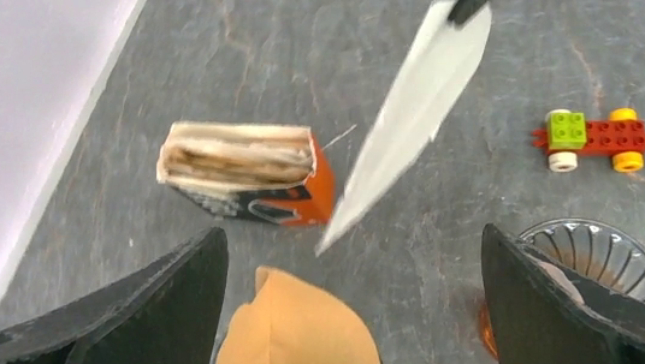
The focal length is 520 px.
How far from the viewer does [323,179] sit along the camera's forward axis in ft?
1.668

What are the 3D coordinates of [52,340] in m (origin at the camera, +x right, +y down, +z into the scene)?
(-0.037, 0.022, 0.075)

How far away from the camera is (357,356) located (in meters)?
0.314

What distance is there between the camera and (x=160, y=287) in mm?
101

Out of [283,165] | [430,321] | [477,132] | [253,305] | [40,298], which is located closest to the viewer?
[253,305]

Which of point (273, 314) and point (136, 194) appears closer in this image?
point (273, 314)

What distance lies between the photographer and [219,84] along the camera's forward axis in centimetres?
64.6

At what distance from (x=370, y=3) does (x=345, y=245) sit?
0.308 m

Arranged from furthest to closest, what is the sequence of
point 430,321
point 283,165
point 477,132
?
point 477,132 > point 430,321 > point 283,165

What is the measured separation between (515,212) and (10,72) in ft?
1.839

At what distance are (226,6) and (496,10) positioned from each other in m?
0.342

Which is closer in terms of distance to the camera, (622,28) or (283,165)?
(283,165)

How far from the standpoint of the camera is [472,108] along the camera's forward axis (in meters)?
0.571

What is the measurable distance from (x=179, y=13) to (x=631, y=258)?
60.2cm

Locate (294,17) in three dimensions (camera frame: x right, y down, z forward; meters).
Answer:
(-0.035, -0.209, 0.658)

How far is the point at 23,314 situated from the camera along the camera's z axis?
0.596 meters

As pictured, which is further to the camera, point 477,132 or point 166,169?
point 477,132

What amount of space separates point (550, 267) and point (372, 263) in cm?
43.8

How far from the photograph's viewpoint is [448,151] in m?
0.560

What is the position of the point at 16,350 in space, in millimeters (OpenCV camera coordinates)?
(-39, 22, 70)

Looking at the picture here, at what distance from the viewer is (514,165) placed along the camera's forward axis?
1.774ft

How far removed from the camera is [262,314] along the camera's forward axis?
32.3cm

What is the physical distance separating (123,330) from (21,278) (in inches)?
24.18
